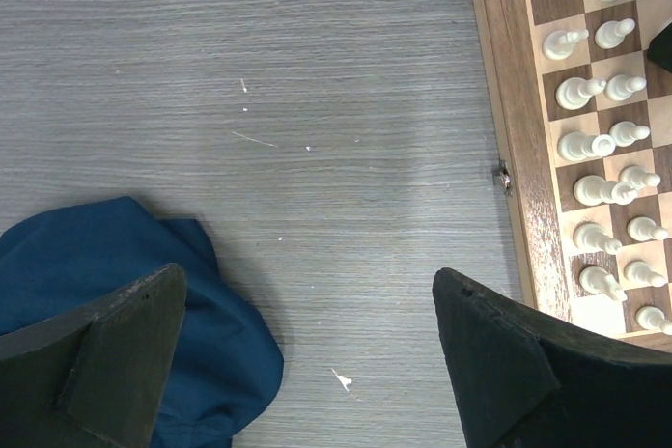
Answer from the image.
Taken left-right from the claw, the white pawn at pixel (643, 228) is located 215 mm to the right.
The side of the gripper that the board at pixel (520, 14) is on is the right.
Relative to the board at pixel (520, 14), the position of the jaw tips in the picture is lower.
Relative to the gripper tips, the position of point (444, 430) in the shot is lower.
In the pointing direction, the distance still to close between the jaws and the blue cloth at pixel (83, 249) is 93 mm.
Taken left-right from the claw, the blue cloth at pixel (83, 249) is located 161 mm to the left.
